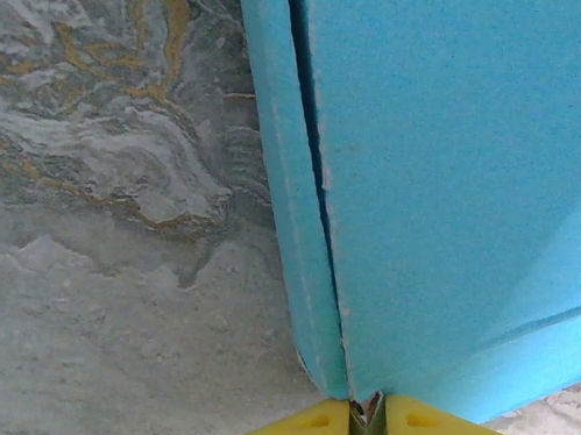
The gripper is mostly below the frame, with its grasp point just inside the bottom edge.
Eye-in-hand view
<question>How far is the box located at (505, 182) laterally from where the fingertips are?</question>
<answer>Roughly 29 mm to the right.</answer>
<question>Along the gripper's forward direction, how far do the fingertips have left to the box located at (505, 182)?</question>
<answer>That'd be 24 mm.</answer>
